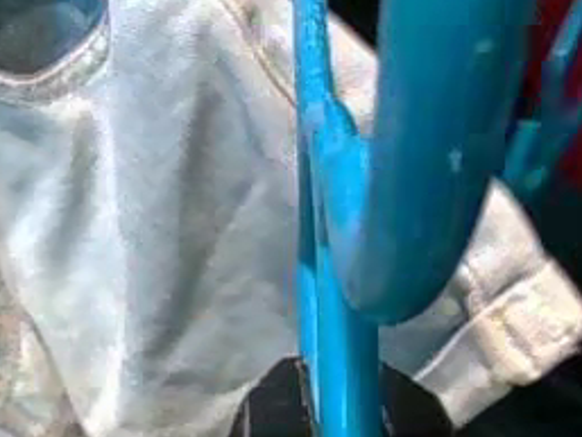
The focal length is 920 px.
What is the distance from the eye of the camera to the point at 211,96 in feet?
0.677

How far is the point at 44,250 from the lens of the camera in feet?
0.834

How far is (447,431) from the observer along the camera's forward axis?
83mm

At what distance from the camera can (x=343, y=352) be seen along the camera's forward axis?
0.082 metres

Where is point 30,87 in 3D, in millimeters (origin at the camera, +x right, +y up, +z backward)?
(-70, 35, -243)

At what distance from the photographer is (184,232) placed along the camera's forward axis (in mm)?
222

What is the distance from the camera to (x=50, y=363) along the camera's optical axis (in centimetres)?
26.3

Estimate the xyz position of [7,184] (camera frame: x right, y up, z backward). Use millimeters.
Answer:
(-79, 10, -253)

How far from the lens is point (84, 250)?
25.0 centimetres

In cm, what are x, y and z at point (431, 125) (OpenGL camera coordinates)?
(0.8, 0.6, -5.6)

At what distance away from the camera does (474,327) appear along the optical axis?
195 millimetres

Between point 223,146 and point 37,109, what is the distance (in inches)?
2.45

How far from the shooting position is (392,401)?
8.6cm

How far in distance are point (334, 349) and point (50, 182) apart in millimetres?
182

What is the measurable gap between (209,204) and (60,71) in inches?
2.31
